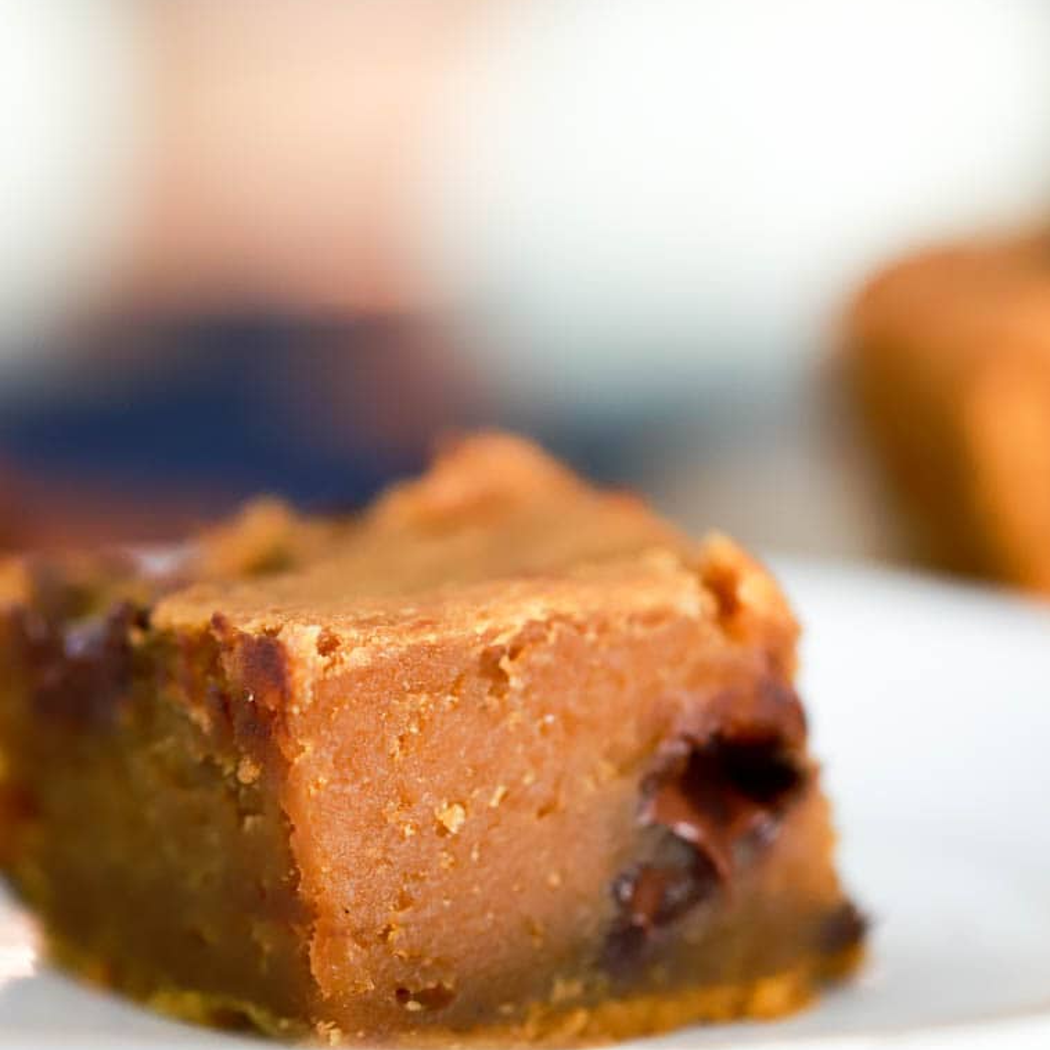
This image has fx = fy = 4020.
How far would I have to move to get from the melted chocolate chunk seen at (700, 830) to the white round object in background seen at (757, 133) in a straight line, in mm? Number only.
214

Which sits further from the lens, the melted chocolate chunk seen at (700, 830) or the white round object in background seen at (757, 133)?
white round object in background

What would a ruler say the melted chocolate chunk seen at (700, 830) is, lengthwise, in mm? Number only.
21

